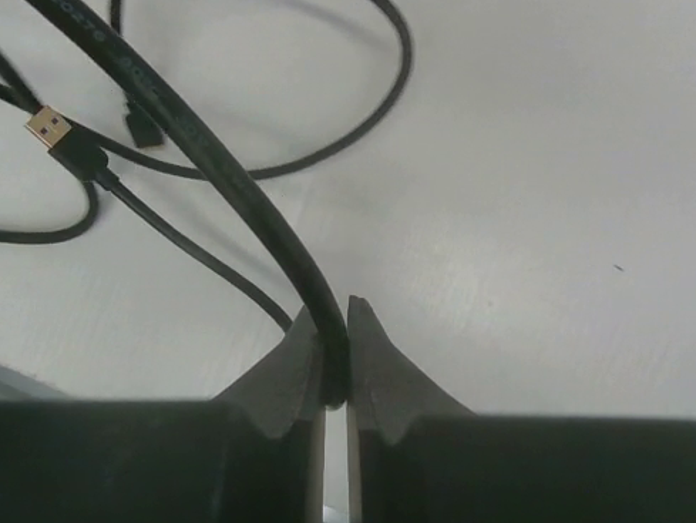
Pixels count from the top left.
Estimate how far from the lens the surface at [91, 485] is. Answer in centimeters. ~3.1 centimeters
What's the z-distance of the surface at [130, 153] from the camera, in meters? ~0.295 meters
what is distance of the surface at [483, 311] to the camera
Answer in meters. ~0.296 meters
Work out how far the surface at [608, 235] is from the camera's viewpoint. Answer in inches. ~11.5 inches
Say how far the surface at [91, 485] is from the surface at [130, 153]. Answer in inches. ~11.5 inches
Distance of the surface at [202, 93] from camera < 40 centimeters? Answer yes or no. Yes
